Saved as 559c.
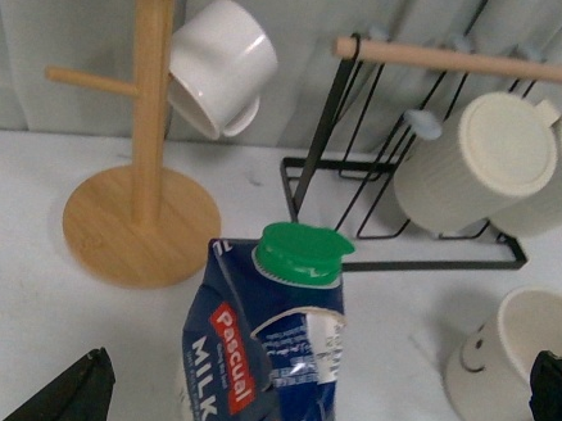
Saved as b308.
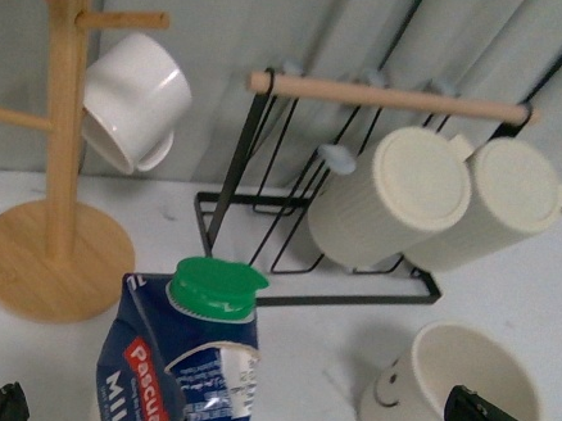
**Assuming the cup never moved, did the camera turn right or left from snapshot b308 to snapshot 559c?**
left

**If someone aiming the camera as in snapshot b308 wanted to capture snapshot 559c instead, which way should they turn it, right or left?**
left

